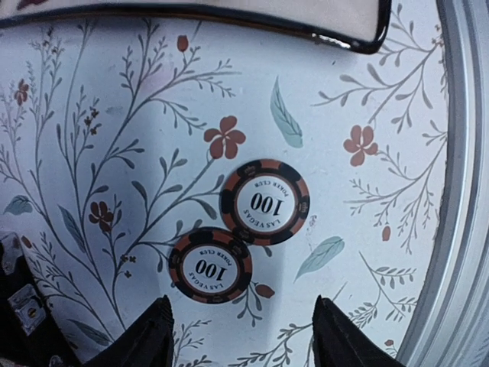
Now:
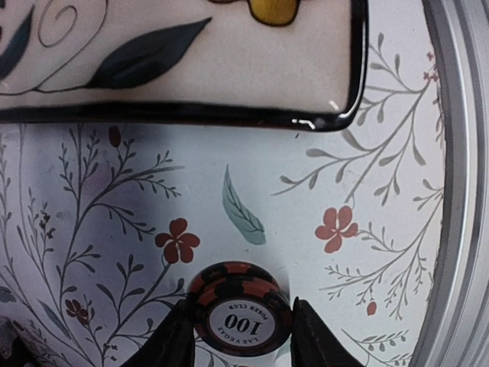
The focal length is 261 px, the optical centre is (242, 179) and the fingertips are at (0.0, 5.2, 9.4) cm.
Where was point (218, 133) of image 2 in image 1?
[273, 49]
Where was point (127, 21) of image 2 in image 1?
out of view
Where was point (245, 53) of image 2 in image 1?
out of view
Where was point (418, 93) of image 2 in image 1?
[427, 52]
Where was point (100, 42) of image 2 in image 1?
out of view
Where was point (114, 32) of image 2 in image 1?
out of view
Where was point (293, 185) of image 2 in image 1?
[328, 100]
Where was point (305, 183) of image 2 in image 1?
[337, 101]
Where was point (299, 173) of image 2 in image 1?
[334, 91]
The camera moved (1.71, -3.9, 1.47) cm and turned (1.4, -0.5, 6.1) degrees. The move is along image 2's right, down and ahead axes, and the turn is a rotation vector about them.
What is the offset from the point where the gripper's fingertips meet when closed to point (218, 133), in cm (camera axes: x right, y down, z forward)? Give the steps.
In image 1: (273, 49)
Lens distortion: too large to triangulate
Estimated depth ≈ 9.2 cm
Right of the camera = (x − centre x) × depth / focal length = (218 − 242) × 9.2 / 261 = -0.8 cm
Down from the camera = (y − centre y) × depth / focal length = (133 − 179) × 9.2 / 261 = -1.6 cm
Offset = (right, down, depth) − fingertips = (-0.8, -1.6, 9.2) − (0.0, 5.2, 9.4) = (-0.8, -6.8, -0.2) cm
Between the fingers? no
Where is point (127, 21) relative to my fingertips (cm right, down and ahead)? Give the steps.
In image 1: out of view, so can't triangulate
Estimated depth ≈ 7.5 cm
Right of the camera ≈ -4.1 cm
Down from the camera ≈ -5.6 cm
Offset = (right, down, depth) − fingertips = (-4.1, -5.6, 7.5) − (0.0, 5.2, 9.4) = (-4.1, -10.8, -1.9) cm
Between the fingers? no
